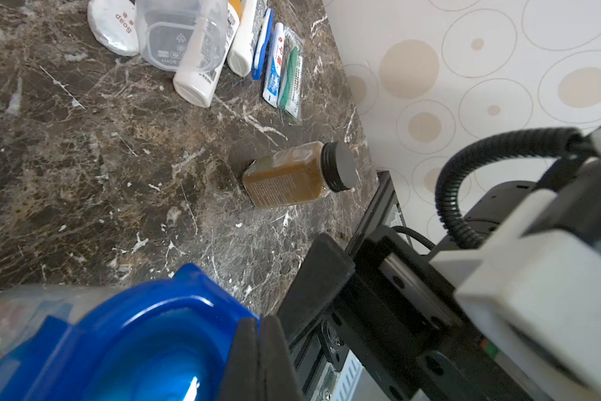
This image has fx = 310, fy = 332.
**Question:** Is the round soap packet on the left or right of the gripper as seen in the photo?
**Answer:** left

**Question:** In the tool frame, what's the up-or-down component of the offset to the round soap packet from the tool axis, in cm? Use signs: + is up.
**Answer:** +6.9

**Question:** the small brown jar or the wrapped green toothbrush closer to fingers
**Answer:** small brown jar

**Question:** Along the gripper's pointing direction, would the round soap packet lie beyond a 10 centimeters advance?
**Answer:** yes

